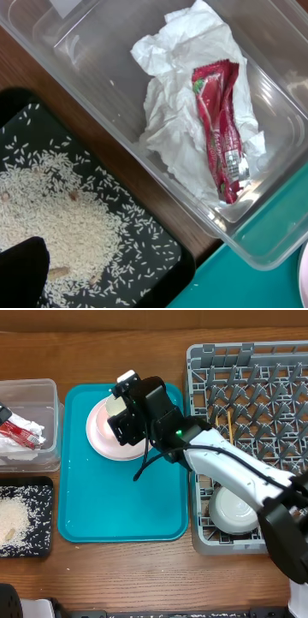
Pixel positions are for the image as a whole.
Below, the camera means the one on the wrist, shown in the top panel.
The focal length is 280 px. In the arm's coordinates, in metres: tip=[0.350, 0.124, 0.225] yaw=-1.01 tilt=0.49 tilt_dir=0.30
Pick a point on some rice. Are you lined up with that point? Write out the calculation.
Rice: at (54, 213)
Going straight down, the gripper lands at: (155, 186)
Error right in the picture ≈ -0.111 m
Error up in the picture ≈ -0.030 m
Picture right, in the arm's axes = (cos(yaw), sin(yaw)) = (cos(-1.01), sin(-1.01)) = (0.532, -0.847)
Picture up, in the arm's axes = (-sin(yaw), cos(yaw)) = (0.847, 0.532)
Move = error right × picture right + error up × picture up = -0.111 × (0.532, -0.847) + (-0.030) × (0.847, 0.532) = (-0.084, 0.078) m
Goal = tip + move = (0.350, 0.124) + (-0.084, 0.078) = (0.266, 0.202) m
Distance to move = √((-0.084)² + 0.078²) = 0.115 m
Lined up (within 0.02 m)? 0.115 ≥ 0.02, so no
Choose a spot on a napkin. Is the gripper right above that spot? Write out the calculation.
Napkin: at (181, 51)
Going straight down, the gripper lands at: (155, 186)
Error right in the picture ≈ 0.025 m
Error up in the picture ≈ 0.144 m
Picture right, in the arm's axes = (cos(yaw), sin(yaw)) = (cos(-1.01), sin(-1.01)) = (0.532, -0.847)
Picture up, in the arm's axes = (-sin(yaw), cos(yaw)) = (0.847, 0.532)
Move = error right × picture right + error up × picture up = 0.025 × (0.532, -0.847) + 0.144 × (0.847, 0.532) = (0.135, 0.055) m
Goal = tip + move = (0.350, 0.124) + (0.135, 0.055) = (0.485, 0.179) m
Distance to move = √(0.135² + 0.055²) = 0.146 m
Lined up (within 0.02 m)? 0.146 ≥ 0.02, so no
